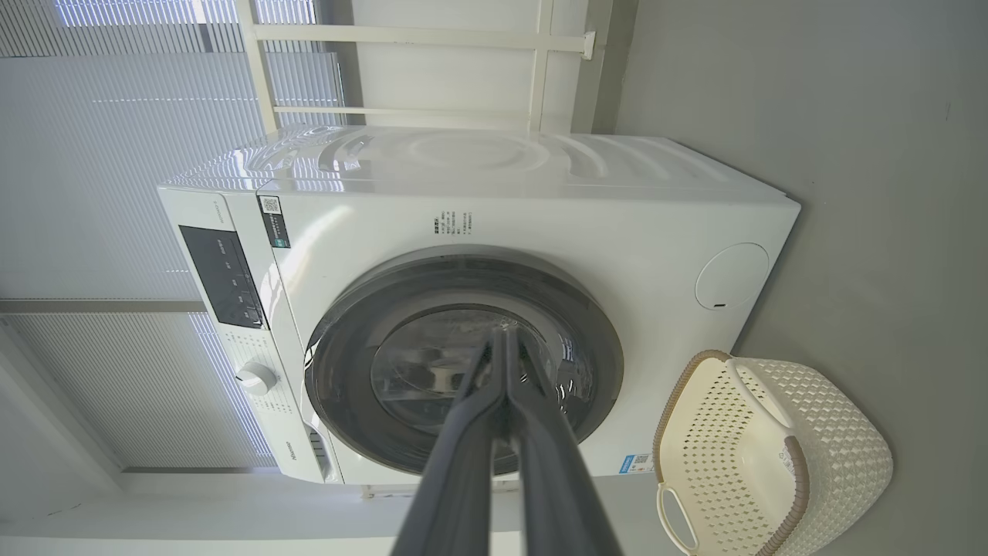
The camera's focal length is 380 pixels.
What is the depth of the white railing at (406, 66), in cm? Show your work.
Physical span: about 76.3 cm
Edges: (249, 66), (546, 66)
Span in the image = 546 - 249 = 297 px
Depth = focal length * physical span / span in the image = 380 * 76.3 / 297 = 97.6 cm
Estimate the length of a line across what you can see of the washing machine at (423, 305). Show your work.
Physical span: about 75.9 cm
Edges: (206, 305), (752, 305)
Span in the image = 752 - 206 = 546 px
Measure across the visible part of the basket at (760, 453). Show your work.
Physical span: about 29.6 cm
Edges: (653, 451), (890, 456)
Span in the image = sqrt((890 - 653)^2 + (456 - 451)^2) = 237 px
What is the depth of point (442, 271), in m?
0.42
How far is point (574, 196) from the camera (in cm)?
43.6
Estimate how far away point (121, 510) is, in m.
1.63
